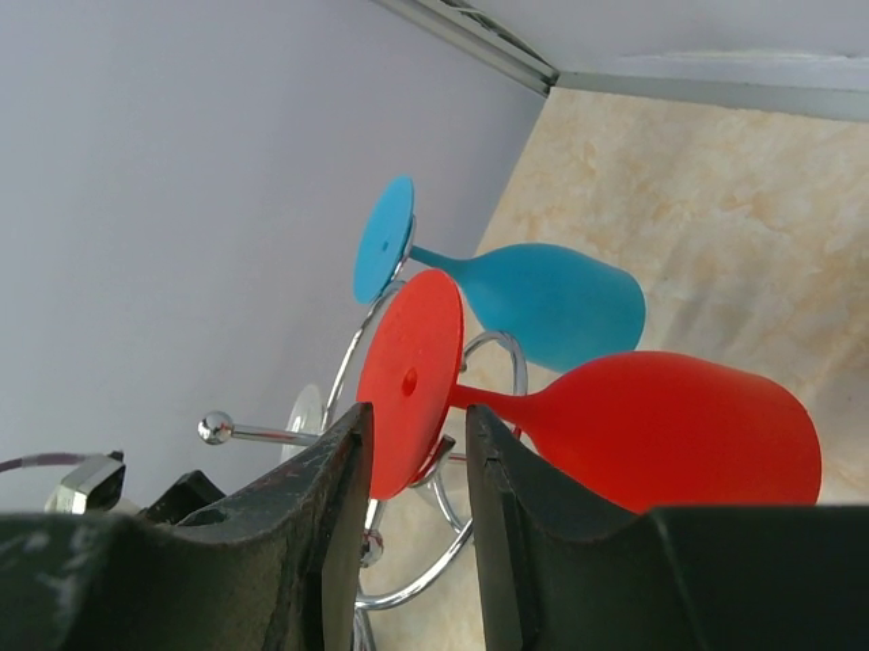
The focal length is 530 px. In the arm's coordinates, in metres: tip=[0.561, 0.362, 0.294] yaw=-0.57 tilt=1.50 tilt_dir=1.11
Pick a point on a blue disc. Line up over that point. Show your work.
Blue disc: pixel (387, 231)
Where the gripper would land: (579, 443)
Offset right in the picture: about -0.083 m
Offset up in the picture: about 0.143 m
Picture right, in the arm's axes = (cos(yaw), sin(yaw)) = (cos(-0.57), sin(-0.57)) = (0.842, -0.540)
Picture up, in the arm's axes = (-sin(yaw), cos(yaw)) = (0.540, 0.842)
Move = offset right * picture right + offset up * picture up = -0.083 * (0.842, -0.540) + 0.143 * (0.540, 0.842) = (0.007, 0.165) m
Goal = tip + move = (0.561, 0.362) + (0.007, 0.165) = (0.568, 0.527) m
Distance to move = sqrt(0.007^2 + 0.165^2) = 0.165 m
Lined up before moving (within 0.02 m)? 0.165 >= 0.02, so no
